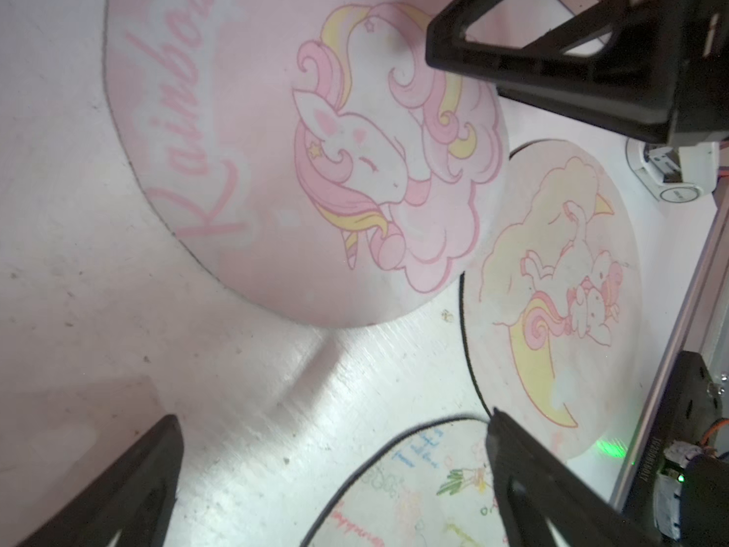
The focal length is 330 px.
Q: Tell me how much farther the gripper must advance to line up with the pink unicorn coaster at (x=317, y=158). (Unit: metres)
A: About 0.072 m.
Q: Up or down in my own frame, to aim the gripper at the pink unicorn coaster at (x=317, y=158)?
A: Up.
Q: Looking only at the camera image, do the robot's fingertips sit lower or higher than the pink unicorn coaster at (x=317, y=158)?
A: Lower.
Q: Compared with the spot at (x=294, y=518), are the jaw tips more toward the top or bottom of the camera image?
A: Top.
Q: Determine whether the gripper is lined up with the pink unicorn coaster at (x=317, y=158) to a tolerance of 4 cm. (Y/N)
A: N.
